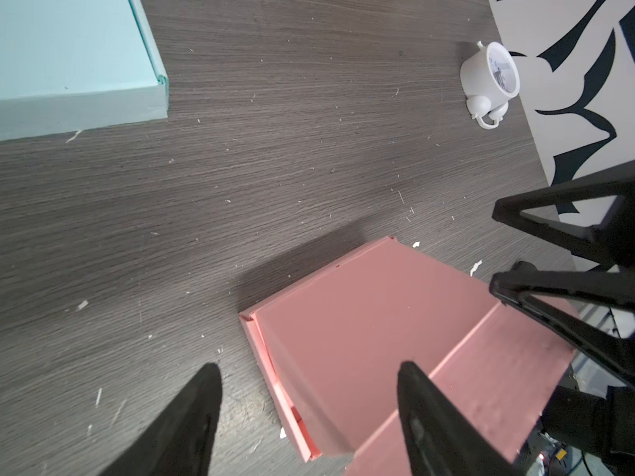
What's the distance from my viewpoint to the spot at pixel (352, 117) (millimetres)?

I'd estimate 309 millimetres.

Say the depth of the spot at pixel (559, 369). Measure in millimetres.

About 151 millimetres from the camera.

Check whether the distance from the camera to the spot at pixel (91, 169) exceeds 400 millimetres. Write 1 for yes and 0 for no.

0

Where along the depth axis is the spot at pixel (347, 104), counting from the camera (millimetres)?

The camera is 308 millimetres from the spot at pixel (347, 104).

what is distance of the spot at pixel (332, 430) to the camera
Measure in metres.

Roughly 0.130 metres from the viewpoint.

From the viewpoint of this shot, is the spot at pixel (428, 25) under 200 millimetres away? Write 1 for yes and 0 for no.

0

